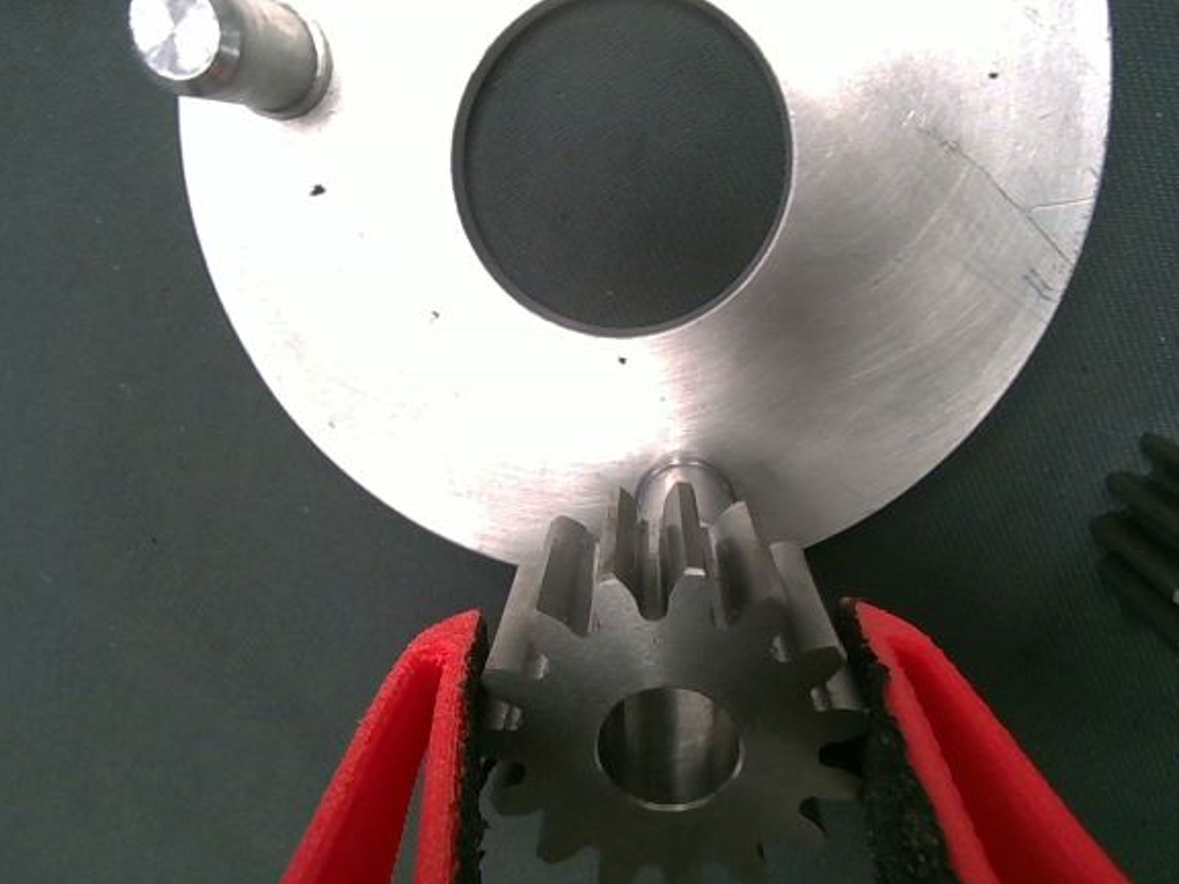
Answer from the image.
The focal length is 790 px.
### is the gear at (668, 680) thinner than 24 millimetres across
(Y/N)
N

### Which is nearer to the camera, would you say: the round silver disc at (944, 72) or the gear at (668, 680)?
gear

